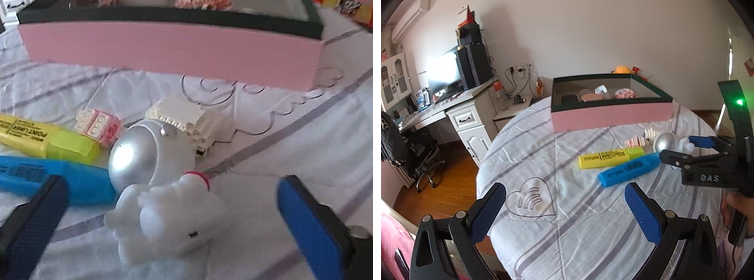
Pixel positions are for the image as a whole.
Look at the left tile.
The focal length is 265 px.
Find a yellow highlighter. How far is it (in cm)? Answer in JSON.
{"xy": [40, 137], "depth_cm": 15.8}
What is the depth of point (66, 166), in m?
0.14
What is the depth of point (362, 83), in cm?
18.8
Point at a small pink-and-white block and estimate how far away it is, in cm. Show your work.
Pixel: (99, 126)
Edges: (91, 137), (104, 111)
Span in the image = √((104 − 91)² + (137 − 111)²) = 29 px
Actual span ≈ 1.8 cm
Depth = focal length × actual span / span in the image = 265 × 1.8 / 29 = 16.4 cm
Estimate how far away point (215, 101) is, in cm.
18.9
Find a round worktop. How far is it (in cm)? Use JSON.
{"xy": [369, 154], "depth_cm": 13.7}
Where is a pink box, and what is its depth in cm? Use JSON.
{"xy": [172, 51], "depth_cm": 20.4}
